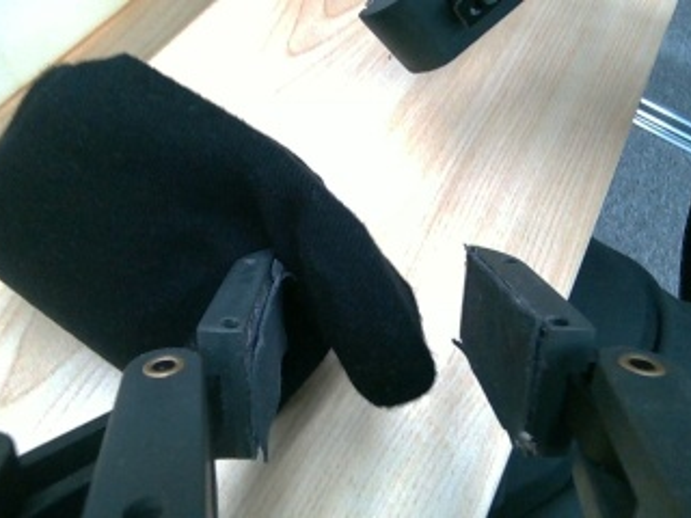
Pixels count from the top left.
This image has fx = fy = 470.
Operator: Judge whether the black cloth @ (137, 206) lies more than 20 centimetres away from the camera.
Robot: no
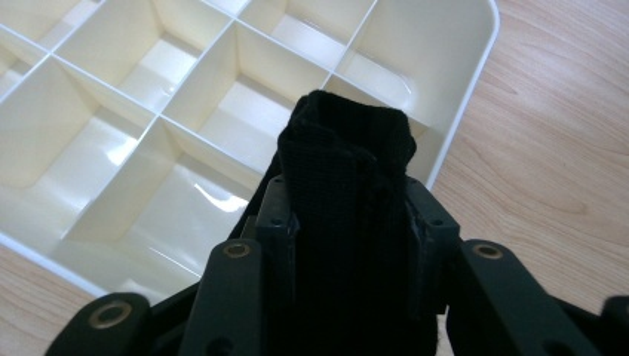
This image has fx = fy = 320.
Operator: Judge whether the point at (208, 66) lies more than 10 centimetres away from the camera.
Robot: yes
